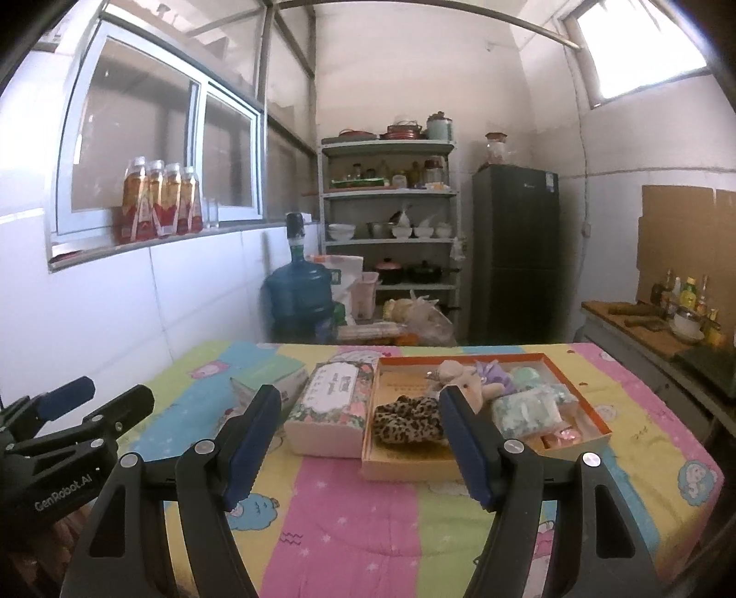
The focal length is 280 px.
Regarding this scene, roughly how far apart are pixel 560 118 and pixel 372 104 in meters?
1.584

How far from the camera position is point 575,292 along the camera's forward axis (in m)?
1.671

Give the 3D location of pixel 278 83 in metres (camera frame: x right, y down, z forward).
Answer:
(-0.531, -1.478, 1.306)

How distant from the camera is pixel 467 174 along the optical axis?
2.063 m

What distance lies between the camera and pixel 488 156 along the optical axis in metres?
1.792

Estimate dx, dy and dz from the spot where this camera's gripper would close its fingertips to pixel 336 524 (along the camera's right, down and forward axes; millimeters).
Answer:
(-24, 156, 79)

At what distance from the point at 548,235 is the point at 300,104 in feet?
6.939

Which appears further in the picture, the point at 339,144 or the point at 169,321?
the point at 339,144

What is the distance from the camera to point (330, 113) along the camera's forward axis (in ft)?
6.567

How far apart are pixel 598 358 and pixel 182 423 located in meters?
0.773

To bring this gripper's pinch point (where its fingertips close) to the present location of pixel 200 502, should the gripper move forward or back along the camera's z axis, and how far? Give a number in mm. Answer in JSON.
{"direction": "back", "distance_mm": 77}

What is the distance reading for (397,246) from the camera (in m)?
2.231

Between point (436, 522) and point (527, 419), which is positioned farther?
point (527, 419)

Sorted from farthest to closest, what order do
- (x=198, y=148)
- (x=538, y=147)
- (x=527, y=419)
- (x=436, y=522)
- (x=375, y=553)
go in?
(x=538, y=147)
(x=198, y=148)
(x=527, y=419)
(x=436, y=522)
(x=375, y=553)

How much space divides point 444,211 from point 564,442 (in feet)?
7.129

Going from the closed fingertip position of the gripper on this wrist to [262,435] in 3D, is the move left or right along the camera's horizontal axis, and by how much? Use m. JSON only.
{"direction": "left", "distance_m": 0.038}

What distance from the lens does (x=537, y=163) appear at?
193.8 cm

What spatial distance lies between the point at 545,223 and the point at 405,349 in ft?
5.647

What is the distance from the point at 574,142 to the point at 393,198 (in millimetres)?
1565

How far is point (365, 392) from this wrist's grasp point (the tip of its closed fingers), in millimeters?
215

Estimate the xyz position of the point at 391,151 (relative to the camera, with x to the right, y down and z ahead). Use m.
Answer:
(0.226, -1.275, 1.942)

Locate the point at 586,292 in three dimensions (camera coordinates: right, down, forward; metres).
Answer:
(1.585, -0.161, 1.545)

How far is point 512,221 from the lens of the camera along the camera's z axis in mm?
1649

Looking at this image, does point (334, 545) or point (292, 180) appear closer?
point (334, 545)

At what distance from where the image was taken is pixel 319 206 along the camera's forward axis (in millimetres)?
2071

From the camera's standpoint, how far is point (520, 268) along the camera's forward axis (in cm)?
174.1

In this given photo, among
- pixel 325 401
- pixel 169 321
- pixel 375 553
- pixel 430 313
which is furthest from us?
pixel 430 313
